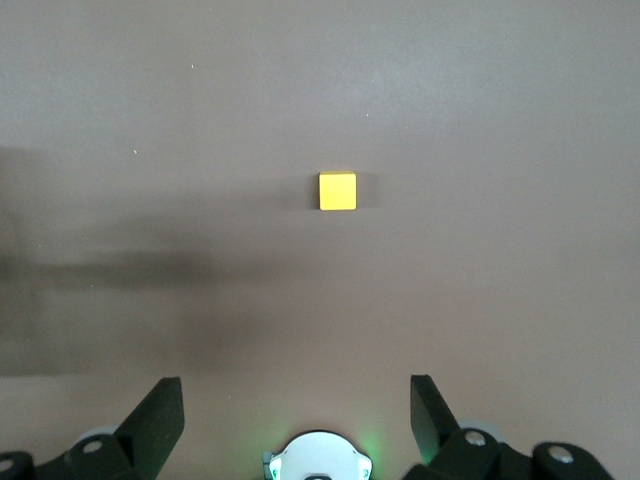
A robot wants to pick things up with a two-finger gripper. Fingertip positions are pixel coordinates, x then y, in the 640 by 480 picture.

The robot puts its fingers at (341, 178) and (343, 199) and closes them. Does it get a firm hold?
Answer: No

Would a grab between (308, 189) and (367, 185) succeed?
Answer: Yes

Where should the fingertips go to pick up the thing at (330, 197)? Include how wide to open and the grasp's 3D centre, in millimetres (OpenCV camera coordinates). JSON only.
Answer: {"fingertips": [[314, 189], [361, 188]], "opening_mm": 69, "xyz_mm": [22, -76, 564]}

